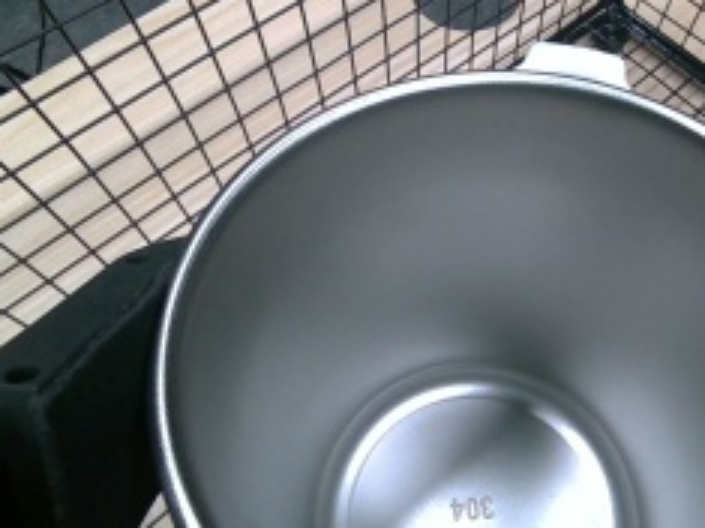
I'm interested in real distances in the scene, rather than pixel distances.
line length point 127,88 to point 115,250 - 76 millimeters
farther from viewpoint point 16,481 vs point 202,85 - point 202,85
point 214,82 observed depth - 275 millimeters
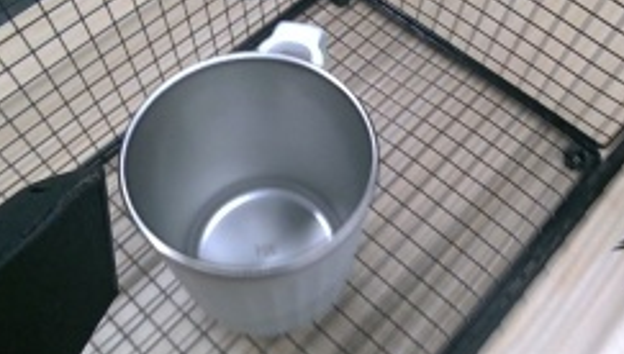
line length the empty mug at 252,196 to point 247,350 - 75 millimeters
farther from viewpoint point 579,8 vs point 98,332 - point 579,8
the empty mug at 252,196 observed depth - 287 millimeters
